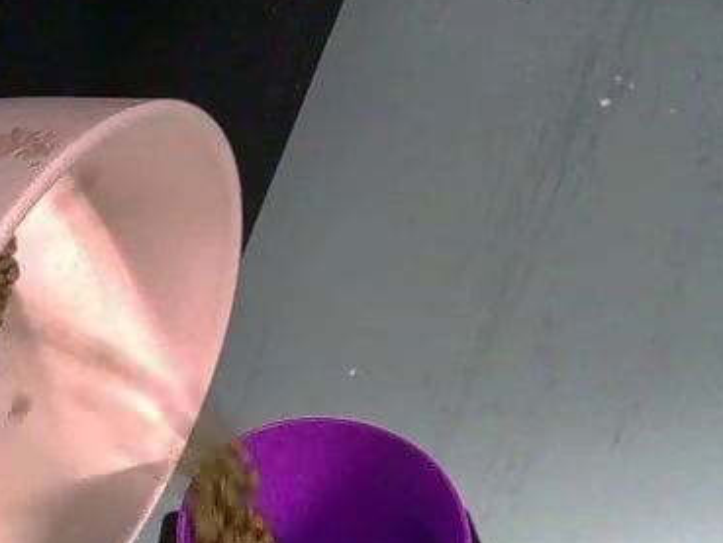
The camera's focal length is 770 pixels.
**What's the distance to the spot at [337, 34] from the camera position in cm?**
81.8 cm

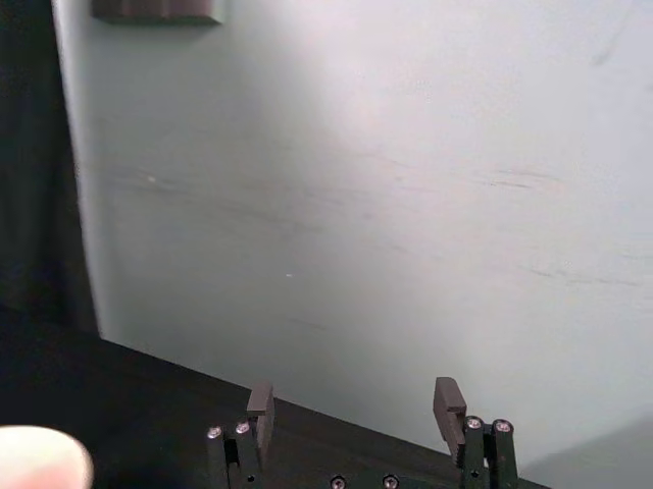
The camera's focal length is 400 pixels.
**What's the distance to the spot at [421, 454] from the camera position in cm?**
41.3 cm

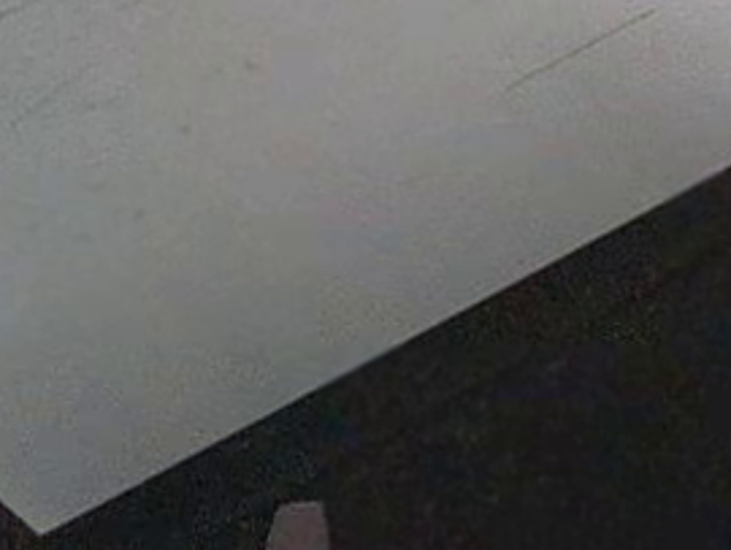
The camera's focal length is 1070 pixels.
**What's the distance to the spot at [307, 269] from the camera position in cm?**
75.0 cm

